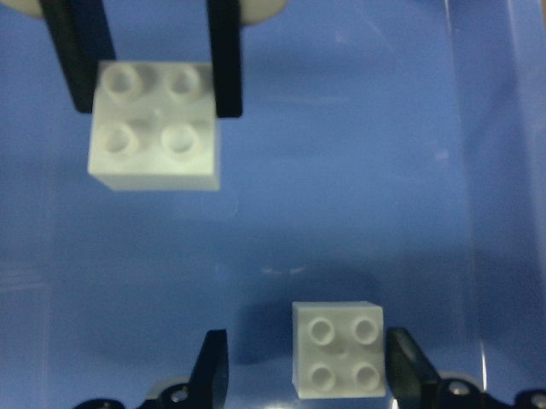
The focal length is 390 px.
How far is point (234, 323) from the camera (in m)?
0.160
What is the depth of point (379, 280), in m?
0.167
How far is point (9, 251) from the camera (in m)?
0.156
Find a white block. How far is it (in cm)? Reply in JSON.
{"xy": [338, 336], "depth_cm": 14.2}
